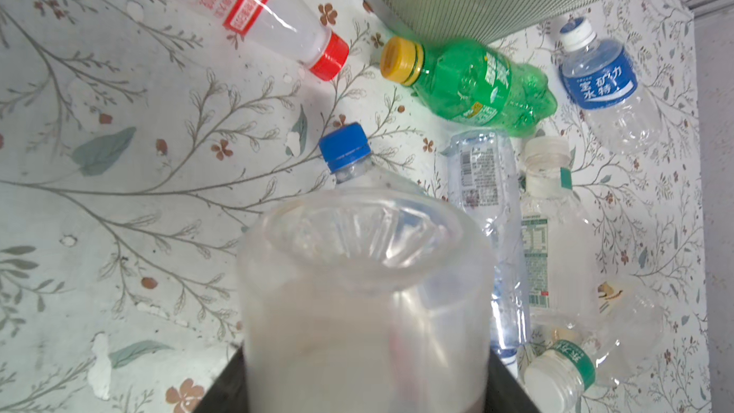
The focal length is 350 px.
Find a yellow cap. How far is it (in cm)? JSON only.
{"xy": [403, 57], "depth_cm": 24.5}
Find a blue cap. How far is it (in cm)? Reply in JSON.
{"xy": [342, 145], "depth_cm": 21.4}
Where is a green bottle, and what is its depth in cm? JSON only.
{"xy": [483, 90], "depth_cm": 26.5}
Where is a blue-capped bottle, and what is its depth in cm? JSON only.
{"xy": [603, 86], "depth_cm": 37.6}
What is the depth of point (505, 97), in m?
0.275
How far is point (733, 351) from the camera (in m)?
0.562
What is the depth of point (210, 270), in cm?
20.9
